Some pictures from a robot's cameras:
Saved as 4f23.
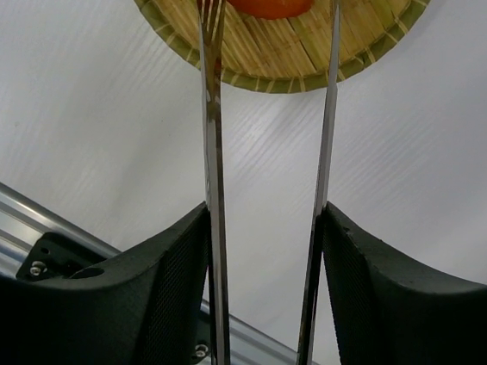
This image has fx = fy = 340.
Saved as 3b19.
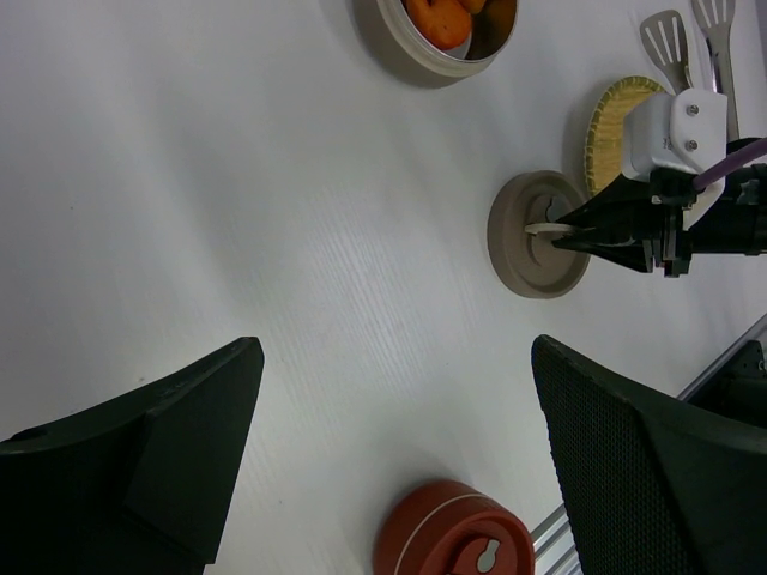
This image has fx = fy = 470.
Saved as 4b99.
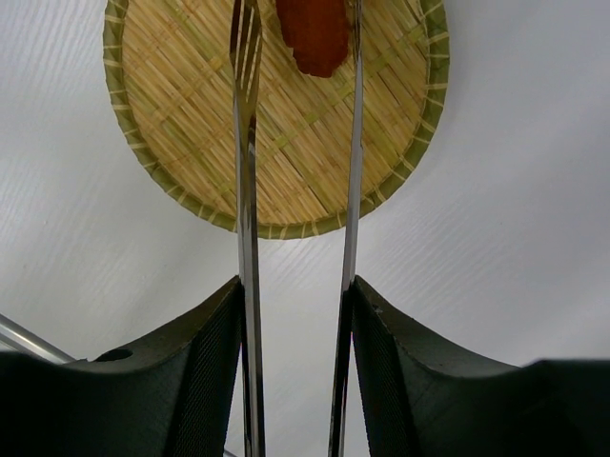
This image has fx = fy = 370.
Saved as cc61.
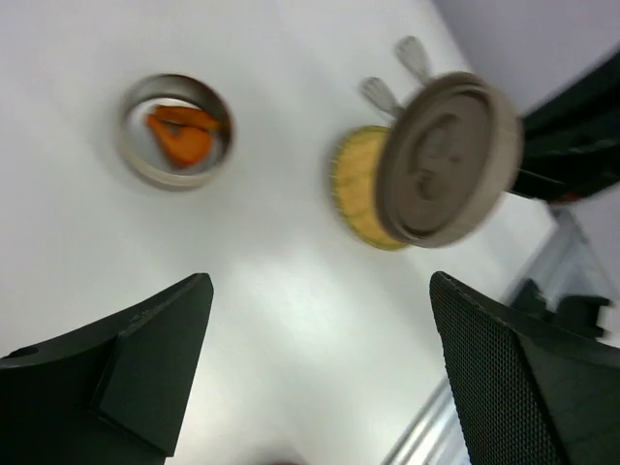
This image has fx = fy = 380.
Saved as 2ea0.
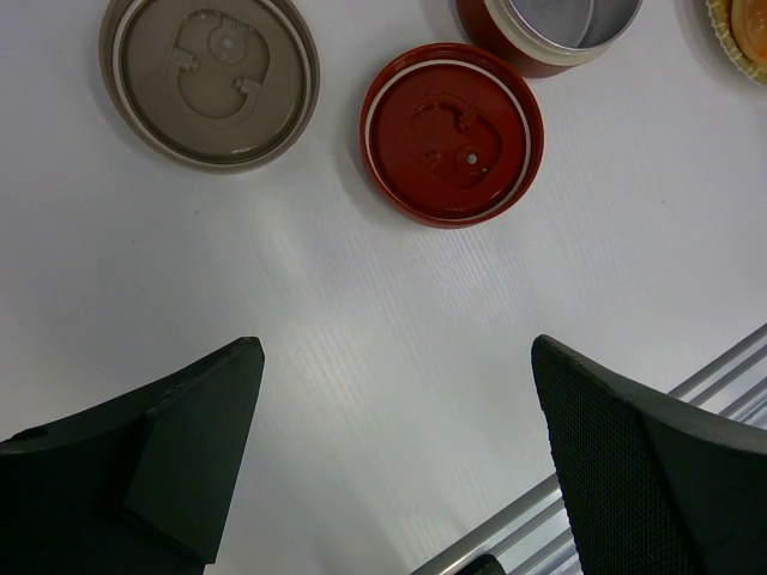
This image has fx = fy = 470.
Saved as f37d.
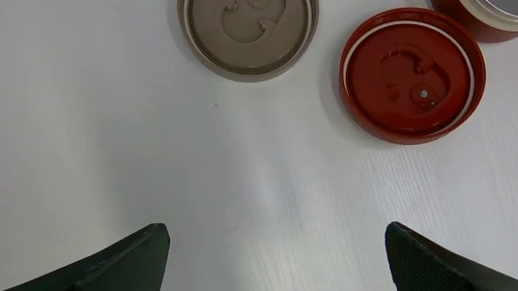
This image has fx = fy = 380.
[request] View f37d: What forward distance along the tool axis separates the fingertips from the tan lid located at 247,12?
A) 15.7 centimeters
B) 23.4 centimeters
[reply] B
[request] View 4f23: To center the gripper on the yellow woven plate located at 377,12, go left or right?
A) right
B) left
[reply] A
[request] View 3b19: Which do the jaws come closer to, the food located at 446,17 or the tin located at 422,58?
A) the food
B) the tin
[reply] B
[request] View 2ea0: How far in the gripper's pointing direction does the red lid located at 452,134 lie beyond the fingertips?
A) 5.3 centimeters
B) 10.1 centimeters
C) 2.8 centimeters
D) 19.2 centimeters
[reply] D
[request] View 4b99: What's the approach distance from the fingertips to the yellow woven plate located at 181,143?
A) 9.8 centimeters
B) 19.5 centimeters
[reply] A
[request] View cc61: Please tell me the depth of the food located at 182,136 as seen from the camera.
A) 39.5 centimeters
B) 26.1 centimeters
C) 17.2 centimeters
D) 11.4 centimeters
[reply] A
